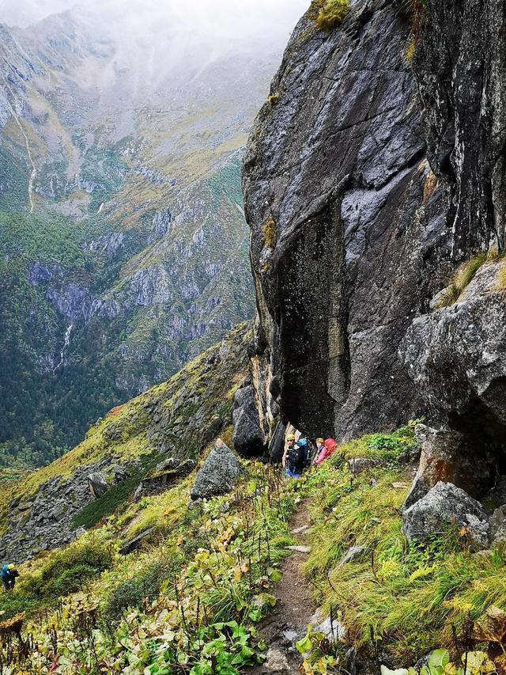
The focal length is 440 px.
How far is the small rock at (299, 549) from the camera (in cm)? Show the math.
Edges: (287, 547), (310, 550)
True size ≈ 38.0 cm
Size in pixels = √((310 - 287)² + (550 - 547)²) = 23 px
Depth = focal length × true size / size in pixels = 440 × 38.0 / 23 = 727.0 cm
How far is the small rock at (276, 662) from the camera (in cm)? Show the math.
Edges: (263, 667), (289, 667)
True size ≈ 28.2 cm
Size in pixels = 289 - 263 = 26 px
Depth = focal length × true size / size in pixels = 440 × 28.2 / 26 = 477.2 cm
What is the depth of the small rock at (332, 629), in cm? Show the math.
Edges: (320, 621), (344, 638)
True size ≈ 30.0 cm
Size in pixels = √((344 - 320)² + (638 - 621)²) = 29 px
Depth = focal length × true size / size in pixels = 440 × 30.0 / 29 = 455.2 cm
